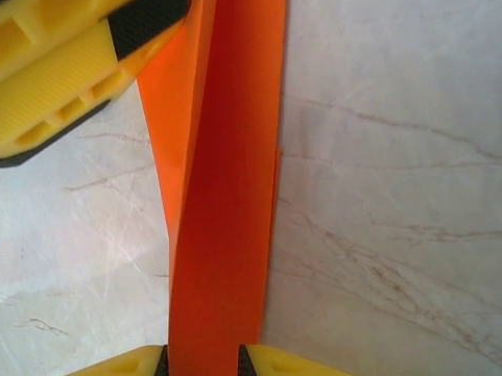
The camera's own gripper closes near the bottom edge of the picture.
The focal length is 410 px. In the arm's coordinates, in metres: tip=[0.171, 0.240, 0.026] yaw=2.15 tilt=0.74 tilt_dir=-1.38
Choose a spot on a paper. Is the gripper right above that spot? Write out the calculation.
Paper: pixel (223, 188)
Going straight down, the gripper lands at: (241, 340)
Offset right in the image: about -0.006 m
Offset up in the image: about 0.039 m
Image right, in the arm's axes = (cos(yaw), sin(yaw)) = (cos(2.15), sin(2.15)) = (-0.547, 0.837)
Image up, in the arm's axes = (-sin(yaw), cos(yaw)) = (-0.837, -0.547)
Move = offset right * image right + offset up * image up = -0.006 * (-0.547, 0.837) + 0.039 * (-0.837, -0.547) = (-0.029, -0.026) m
Goal = tip + move = (0.171, 0.240) + (-0.029, -0.026) = (0.142, 0.214) m
Length of the move = sqrt((-0.029)^2 + (-0.026)^2) = 0.039 m
Lined up (within 0.02 m)? 0.039 >= 0.02, so no
